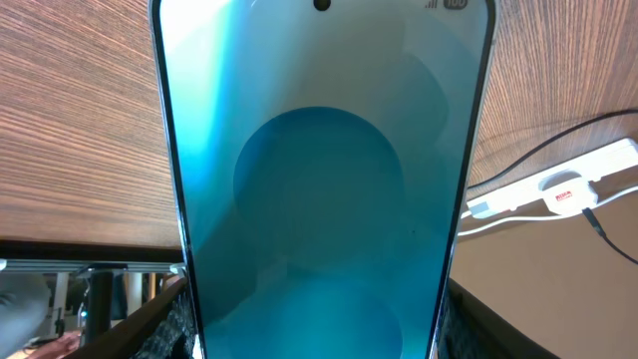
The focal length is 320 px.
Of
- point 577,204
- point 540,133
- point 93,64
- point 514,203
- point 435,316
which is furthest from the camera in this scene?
point 514,203

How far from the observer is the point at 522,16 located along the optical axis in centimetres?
17.1

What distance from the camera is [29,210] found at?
26.7 cm

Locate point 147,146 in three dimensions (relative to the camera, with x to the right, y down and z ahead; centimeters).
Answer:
(-11.5, -2.3, 21.4)

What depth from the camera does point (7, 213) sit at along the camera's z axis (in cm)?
26.6

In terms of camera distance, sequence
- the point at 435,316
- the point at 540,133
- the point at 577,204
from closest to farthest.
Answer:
1. the point at 435,316
2. the point at 540,133
3. the point at 577,204

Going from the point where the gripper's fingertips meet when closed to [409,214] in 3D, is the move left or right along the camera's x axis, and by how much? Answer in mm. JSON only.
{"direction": "right", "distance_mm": 23}

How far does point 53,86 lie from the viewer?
6.16 inches

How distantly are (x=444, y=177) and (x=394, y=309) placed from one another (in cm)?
4.0

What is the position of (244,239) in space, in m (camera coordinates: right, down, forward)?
(-0.019, 0.015, 0.081)

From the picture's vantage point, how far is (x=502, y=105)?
25.2 centimetres

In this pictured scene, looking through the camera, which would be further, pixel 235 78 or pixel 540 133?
pixel 540 133

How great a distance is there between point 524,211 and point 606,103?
1.410ft

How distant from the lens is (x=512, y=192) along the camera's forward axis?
1.473 ft

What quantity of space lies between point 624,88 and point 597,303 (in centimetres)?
63.9

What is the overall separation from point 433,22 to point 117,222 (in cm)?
35.5

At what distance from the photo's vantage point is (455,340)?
80mm

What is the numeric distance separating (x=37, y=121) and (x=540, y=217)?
79.9 centimetres

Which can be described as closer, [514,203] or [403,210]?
[403,210]

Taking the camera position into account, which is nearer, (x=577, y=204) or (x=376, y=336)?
(x=376, y=336)

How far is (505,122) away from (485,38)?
0.251 m

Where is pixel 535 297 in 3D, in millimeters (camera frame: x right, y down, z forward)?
(507, 275, 751)

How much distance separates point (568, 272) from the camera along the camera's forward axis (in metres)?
0.725

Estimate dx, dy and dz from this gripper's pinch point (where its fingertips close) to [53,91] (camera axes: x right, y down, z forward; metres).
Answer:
(-0.132, -0.078, 0.064)

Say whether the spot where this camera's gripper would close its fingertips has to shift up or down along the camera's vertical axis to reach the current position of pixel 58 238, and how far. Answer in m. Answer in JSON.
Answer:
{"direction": "down", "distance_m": 0.028}

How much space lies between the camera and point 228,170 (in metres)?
0.075

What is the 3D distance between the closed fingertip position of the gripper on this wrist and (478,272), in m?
0.881
